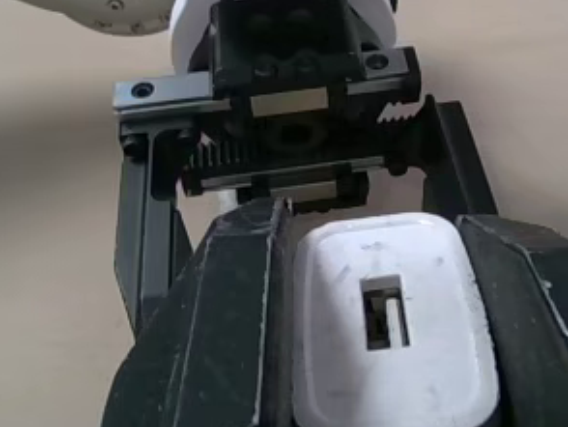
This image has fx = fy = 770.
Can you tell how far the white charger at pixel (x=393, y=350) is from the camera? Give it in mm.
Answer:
Its depth is about 81 mm.
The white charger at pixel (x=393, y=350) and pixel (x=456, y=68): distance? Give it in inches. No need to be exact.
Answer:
That's roughly 10 in.
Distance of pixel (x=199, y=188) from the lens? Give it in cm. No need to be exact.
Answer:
Looks like 20 cm.
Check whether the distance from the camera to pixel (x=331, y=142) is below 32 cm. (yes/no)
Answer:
yes
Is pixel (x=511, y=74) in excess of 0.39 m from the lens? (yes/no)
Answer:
no
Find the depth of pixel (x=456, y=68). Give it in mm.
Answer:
309 mm.
